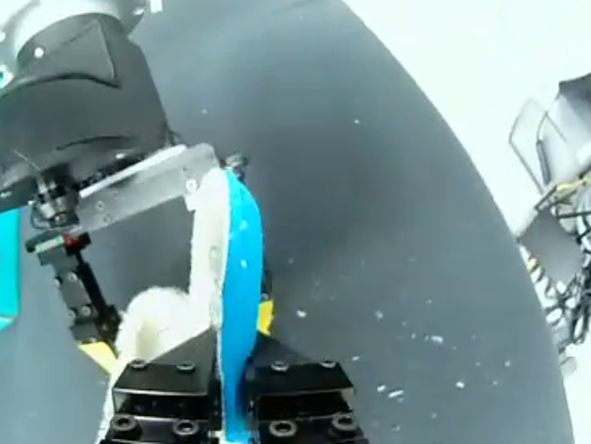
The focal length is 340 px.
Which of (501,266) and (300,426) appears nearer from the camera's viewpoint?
(300,426)

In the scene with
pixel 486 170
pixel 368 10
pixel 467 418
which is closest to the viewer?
pixel 467 418

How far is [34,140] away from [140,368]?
7.7 centimetres

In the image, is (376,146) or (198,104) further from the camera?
(198,104)

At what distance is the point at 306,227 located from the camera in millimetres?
211

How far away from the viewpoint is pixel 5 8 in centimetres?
9.0

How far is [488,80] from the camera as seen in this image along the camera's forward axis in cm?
104.2

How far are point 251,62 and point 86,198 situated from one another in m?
0.199

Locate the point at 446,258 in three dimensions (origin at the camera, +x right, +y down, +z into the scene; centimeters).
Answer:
(8.9, 2.1, 18.7)

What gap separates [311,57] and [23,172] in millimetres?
239

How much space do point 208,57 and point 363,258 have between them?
230mm

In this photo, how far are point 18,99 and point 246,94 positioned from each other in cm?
20.0

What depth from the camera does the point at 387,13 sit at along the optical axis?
49.14 inches

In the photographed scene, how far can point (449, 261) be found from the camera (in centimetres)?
18.6

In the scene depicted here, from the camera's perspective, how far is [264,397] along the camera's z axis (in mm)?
77

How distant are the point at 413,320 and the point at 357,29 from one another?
0.236 meters

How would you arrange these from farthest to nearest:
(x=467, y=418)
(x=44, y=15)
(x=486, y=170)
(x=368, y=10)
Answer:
(x=368, y=10) → (x=486, y=170) → (x=467, y=418) → (x=44, y=15)

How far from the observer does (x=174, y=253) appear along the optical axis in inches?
8.76

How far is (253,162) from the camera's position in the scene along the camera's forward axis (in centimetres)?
23.5

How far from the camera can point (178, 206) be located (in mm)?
235

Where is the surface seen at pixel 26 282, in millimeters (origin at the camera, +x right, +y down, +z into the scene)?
(-245, 60, 243)

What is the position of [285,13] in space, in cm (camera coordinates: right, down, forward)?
(-0.1, -20.2, 29.1)

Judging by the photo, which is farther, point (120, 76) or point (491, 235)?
point (491, 235)
